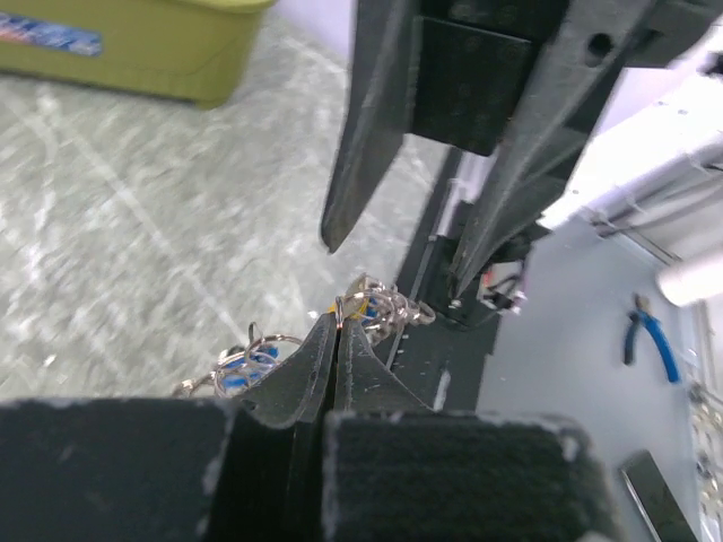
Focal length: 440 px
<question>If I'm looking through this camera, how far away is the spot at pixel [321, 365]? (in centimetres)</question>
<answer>10.0cm</answer>
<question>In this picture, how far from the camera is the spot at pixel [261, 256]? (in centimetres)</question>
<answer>49.5cm</answer>
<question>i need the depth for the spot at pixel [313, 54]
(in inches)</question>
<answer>27.0in</answer>
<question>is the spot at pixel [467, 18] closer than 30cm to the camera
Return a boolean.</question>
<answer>True</answer>
